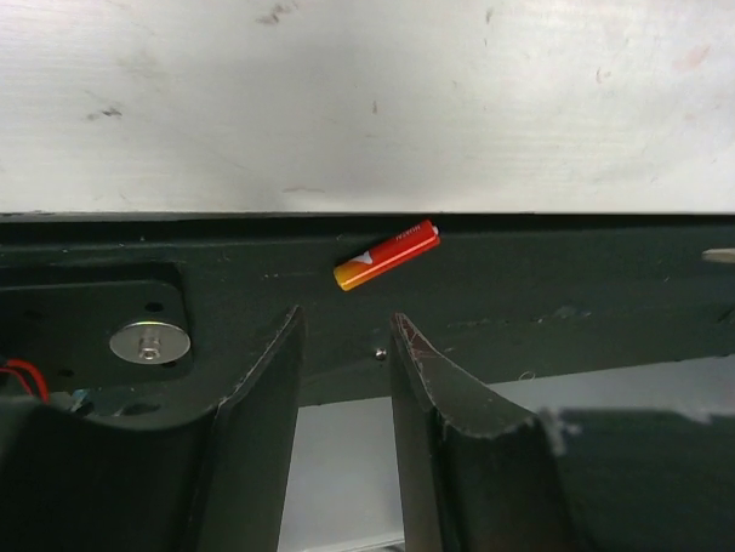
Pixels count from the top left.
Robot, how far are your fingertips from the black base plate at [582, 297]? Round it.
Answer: 0.16 m
